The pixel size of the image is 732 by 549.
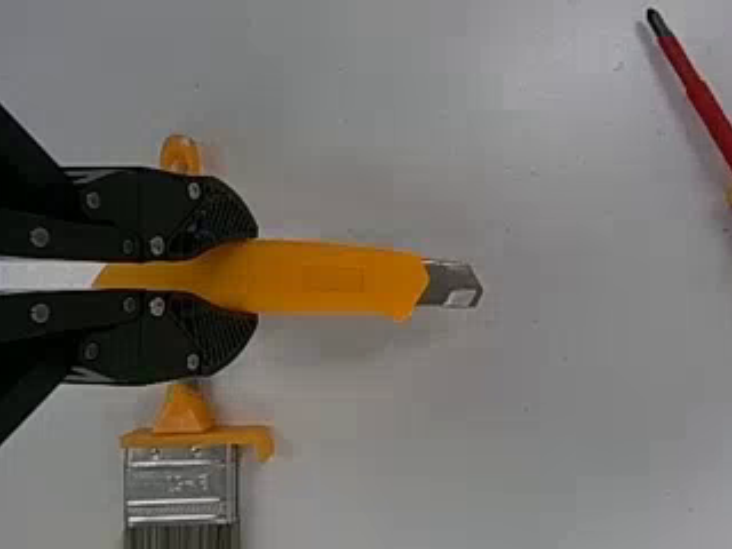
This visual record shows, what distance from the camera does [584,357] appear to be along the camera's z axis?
0.240 m

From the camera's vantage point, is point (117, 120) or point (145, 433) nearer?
point (145, 433)

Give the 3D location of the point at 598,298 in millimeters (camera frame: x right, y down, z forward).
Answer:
(118, 12, 242)

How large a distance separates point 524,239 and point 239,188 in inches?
5.70

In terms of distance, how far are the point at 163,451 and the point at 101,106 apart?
170 mm

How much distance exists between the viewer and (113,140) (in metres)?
0.255

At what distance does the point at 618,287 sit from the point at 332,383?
151 mm

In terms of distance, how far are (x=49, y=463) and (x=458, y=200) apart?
23.3 cm

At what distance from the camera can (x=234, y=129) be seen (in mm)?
254

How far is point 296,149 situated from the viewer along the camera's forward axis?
0.252 m

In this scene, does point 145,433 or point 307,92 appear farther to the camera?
point 307,92

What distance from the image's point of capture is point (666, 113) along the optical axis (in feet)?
0.807

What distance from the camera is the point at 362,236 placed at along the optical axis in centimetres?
24.8

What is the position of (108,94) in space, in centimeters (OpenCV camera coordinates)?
(-12.7, -8.9, 25.7)

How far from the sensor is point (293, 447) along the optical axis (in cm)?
24.3

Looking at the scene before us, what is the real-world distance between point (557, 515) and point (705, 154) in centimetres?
20.1

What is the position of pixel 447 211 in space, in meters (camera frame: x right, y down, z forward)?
(0.041, -0.032, 0.247)

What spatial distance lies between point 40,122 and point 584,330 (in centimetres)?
28.9

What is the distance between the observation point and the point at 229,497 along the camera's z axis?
22.7cm

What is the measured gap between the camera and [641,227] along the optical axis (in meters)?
0.243
